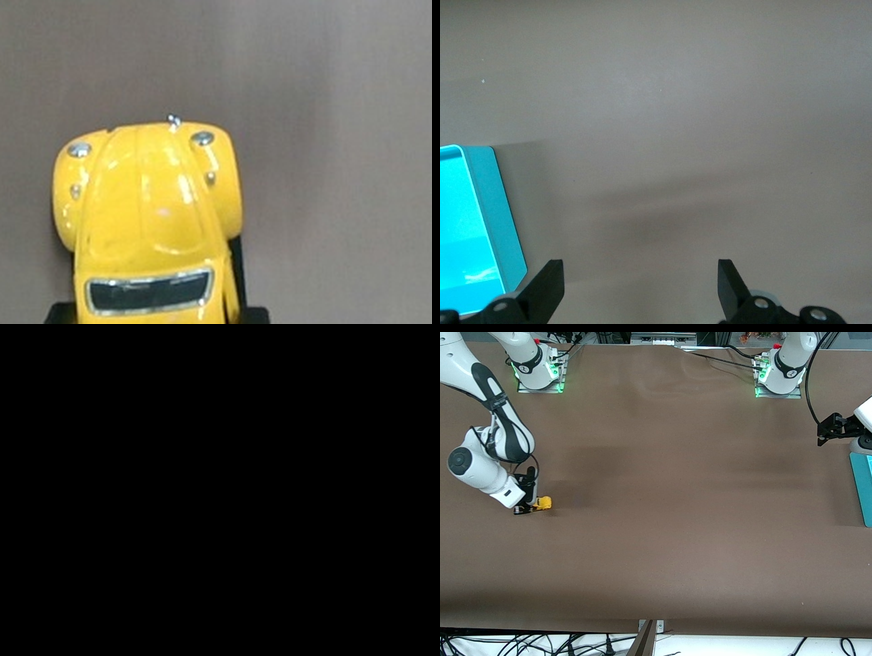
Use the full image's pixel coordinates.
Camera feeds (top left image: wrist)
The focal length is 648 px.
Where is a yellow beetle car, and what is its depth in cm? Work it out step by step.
Location: (149, 291)
Edge pixels: (79, 319), (238, 306)
Size in the image = sqrt((238 - 79)^2 + (319 - 306)^2) = 160 px
True size ≈ 3.7 cm
Distance = focal length * true size / size in the image = 648 * 3.7 / 160 = 15.0 cm
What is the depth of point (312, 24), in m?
0.180
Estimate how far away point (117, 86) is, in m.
0.178
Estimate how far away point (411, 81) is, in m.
0.182
